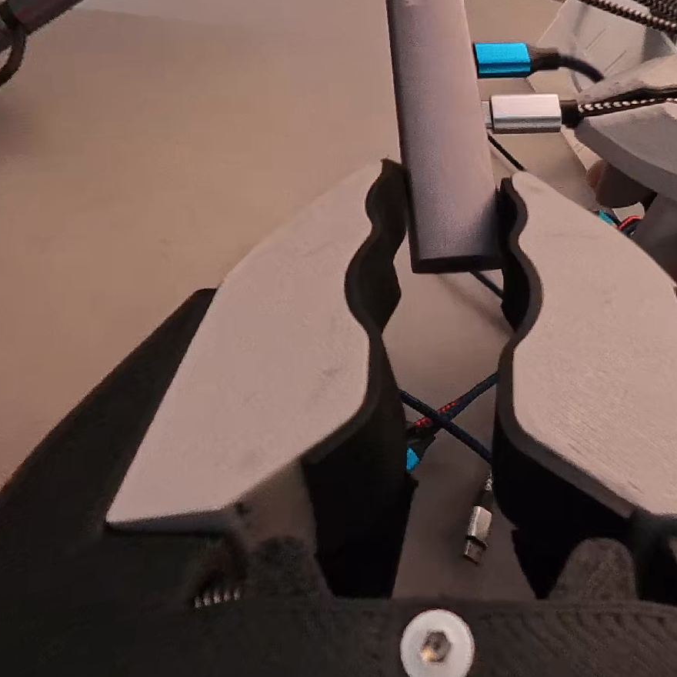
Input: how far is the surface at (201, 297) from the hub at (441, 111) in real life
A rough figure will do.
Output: Approx. 8 cm
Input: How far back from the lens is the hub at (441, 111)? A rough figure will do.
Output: Approx. 14 cm
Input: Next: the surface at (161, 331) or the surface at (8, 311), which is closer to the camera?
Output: The surface at (161, 331)
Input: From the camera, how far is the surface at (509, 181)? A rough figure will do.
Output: Approx. 11 cm
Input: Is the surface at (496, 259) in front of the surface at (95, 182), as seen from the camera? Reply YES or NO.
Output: YES
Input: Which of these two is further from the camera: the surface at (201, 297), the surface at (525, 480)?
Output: The surface at (201, 297)
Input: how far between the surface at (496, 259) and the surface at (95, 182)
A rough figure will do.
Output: Approx. 15 cm
